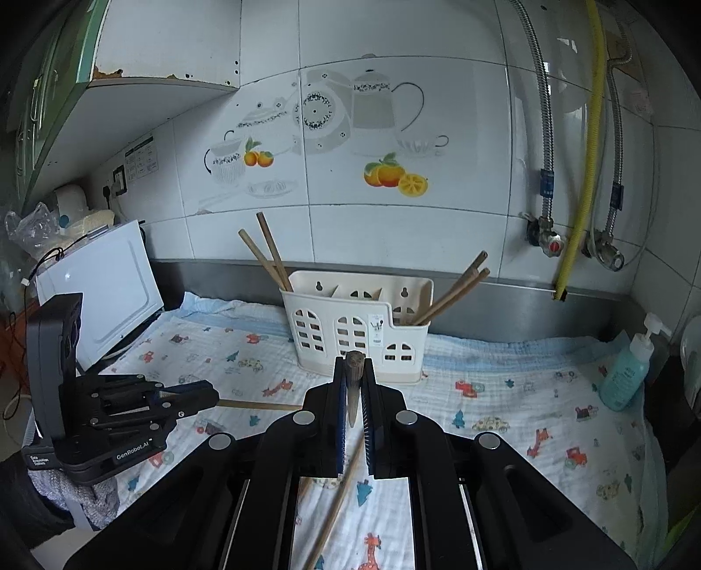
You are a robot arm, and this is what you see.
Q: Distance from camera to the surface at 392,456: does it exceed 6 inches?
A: no
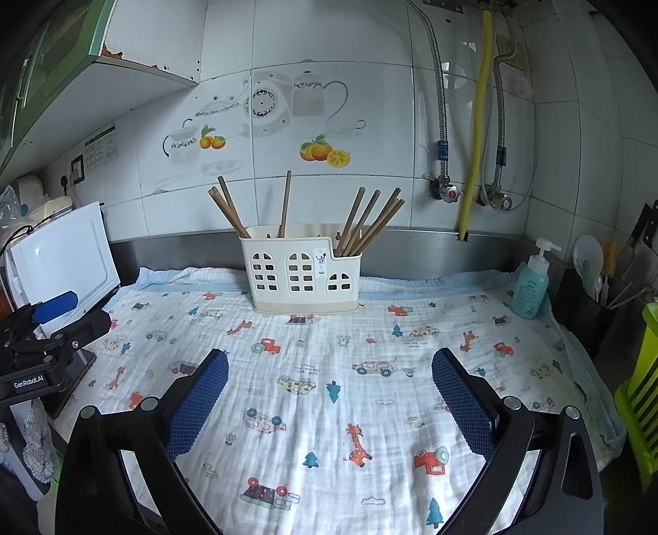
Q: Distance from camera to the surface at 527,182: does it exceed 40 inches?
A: no
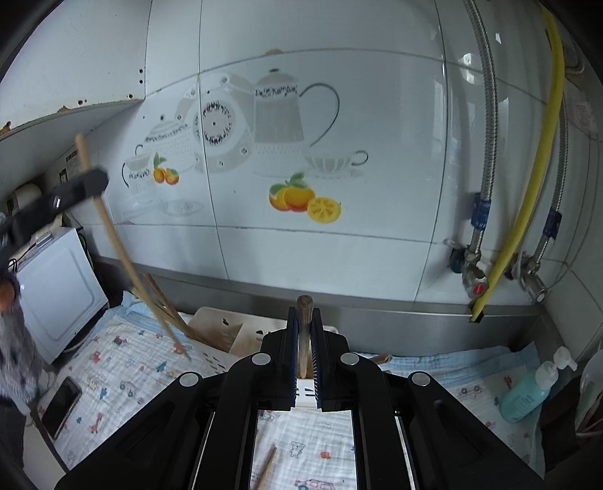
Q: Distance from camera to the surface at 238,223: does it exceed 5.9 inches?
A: yes
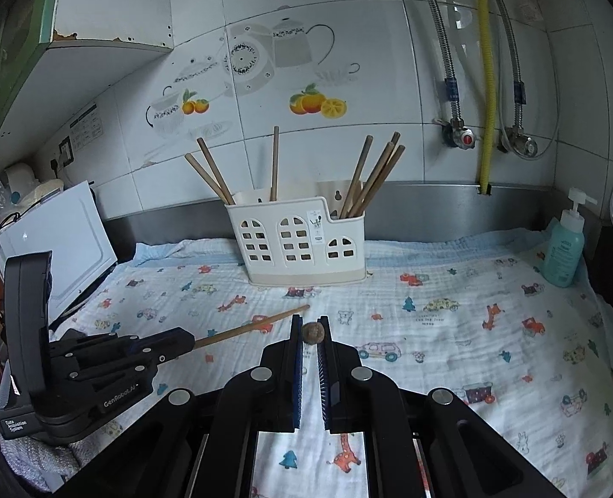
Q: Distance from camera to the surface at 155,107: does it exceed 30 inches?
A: no
